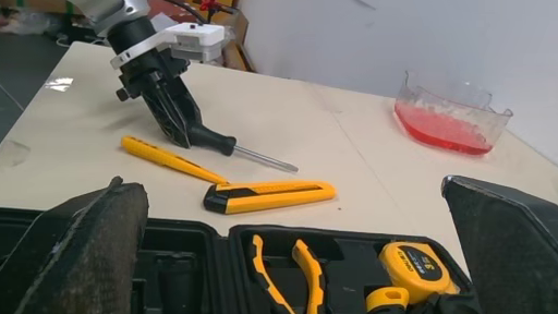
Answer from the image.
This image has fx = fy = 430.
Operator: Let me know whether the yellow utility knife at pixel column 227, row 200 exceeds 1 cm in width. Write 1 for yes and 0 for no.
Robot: 1
